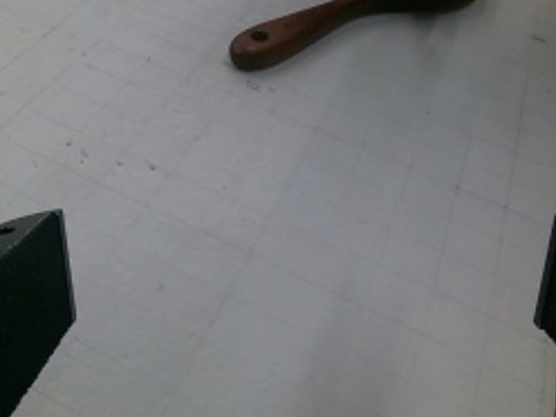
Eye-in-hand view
The distance from the camera to pixel (521, 283) exceeds that to pixel (243, 366) by 40 mm.
The distance from the camera to pixel (241, 171) exceeds that to pixel (465, 366) by 37 mm.
The distance from the camera to pixel (543, 90) exceeds that to pixel (440, 355) by 108 mm.
